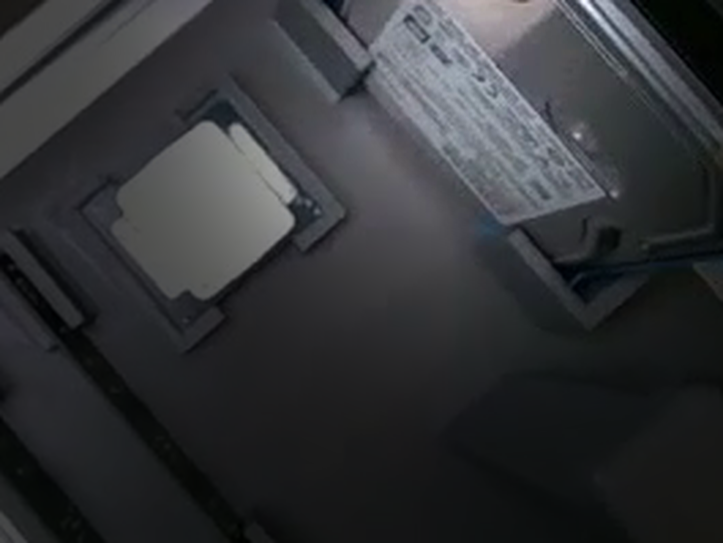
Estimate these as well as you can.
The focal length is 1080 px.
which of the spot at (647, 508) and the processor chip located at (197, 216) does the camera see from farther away the processor chip located at (197, 216)
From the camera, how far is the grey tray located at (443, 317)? 334 millimetres
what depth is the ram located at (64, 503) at 310 millimetres
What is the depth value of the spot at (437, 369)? 333 millimetres
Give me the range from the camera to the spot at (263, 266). 325 millimetres
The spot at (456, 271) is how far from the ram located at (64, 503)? 137 millimetres
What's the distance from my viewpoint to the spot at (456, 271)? 335 millimetres
